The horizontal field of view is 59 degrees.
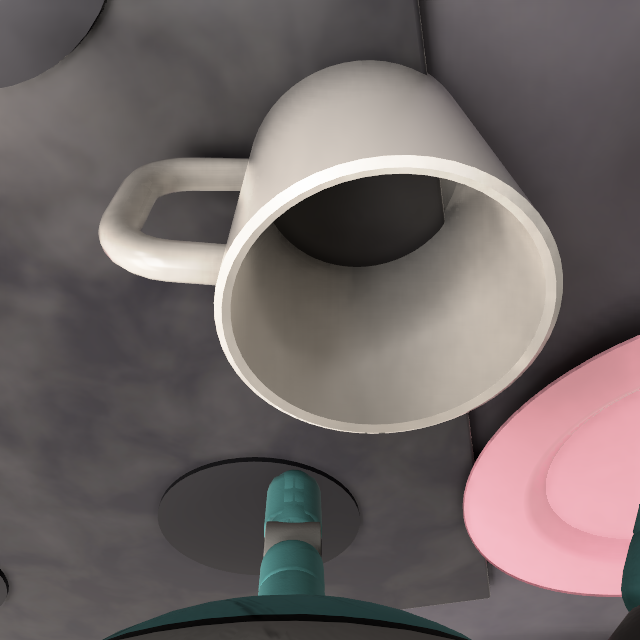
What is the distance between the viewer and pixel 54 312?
24.1 cm

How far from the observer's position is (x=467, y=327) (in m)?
0.177

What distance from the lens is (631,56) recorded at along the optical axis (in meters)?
0.193

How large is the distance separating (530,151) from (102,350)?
0.198 m

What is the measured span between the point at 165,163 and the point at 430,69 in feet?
0.315

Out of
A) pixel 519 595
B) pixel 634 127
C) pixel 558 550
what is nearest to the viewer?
pixel 634 127

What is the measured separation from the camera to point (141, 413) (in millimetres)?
280

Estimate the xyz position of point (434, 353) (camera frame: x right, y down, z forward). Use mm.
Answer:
(37, 11, 181)

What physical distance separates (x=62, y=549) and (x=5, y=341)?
174 mm

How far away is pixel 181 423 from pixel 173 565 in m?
0.141

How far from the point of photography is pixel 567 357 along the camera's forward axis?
0.280 m

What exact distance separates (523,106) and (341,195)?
7.2 centimetres

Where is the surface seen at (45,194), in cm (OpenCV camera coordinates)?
(-10.1, -4.6, 20.7)

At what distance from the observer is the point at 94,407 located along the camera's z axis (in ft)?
0.910

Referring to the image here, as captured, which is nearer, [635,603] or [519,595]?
[635,603]

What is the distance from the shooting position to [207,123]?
19.2 centimetres

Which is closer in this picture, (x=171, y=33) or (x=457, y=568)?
(x=171, y=33)

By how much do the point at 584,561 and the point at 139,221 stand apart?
14.27 inches

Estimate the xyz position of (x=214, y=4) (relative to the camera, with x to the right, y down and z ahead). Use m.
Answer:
(-0.032, -0.095, 0.170)

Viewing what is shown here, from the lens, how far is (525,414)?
0.915 ft

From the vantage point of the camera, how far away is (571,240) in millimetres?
238

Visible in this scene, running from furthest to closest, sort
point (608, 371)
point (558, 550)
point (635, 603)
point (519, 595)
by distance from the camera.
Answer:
1. point (519, 595)
2. point (558, 550)
3. point (608, 371)
4. point (635, 603)

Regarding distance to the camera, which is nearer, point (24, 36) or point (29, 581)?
point (24, 36)
